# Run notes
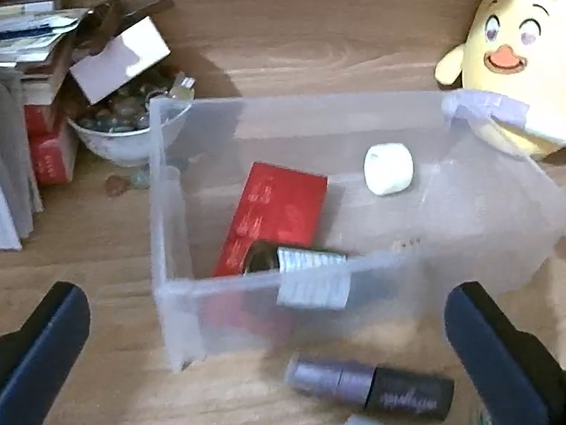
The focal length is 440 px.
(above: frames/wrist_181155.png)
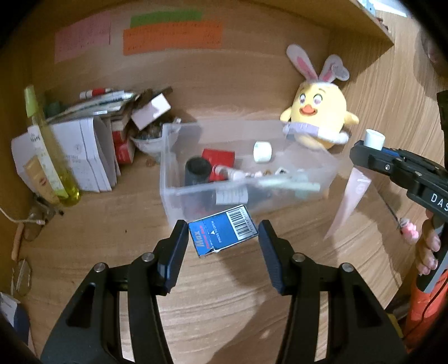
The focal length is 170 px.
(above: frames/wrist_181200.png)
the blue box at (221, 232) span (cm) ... 5
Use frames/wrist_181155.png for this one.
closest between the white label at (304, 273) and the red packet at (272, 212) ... white label
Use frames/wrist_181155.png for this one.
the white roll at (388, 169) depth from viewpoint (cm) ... 33
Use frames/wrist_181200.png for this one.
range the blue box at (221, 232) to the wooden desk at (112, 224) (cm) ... 18
